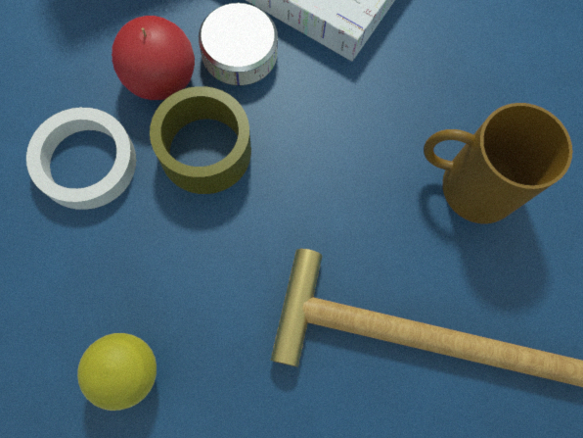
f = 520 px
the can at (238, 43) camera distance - 22.1 in.
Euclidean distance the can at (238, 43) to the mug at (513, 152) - 12.2 in.
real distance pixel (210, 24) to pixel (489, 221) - 14.2 in.
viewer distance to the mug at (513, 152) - 21.4 in.
